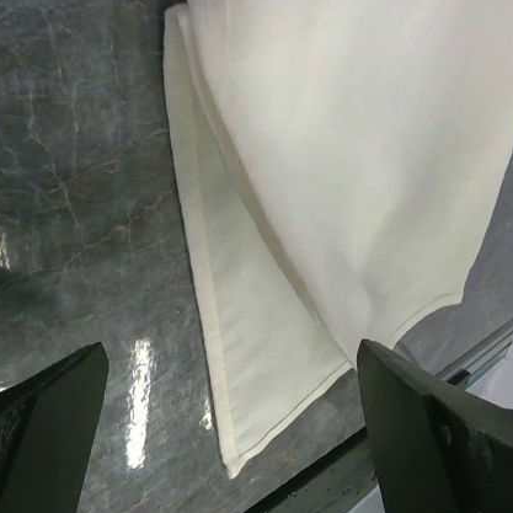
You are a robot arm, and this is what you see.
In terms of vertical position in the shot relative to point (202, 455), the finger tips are further up.
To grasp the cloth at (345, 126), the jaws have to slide right.
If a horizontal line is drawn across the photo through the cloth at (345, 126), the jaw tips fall below it.
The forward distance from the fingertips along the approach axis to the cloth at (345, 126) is 10.2 centimeters.
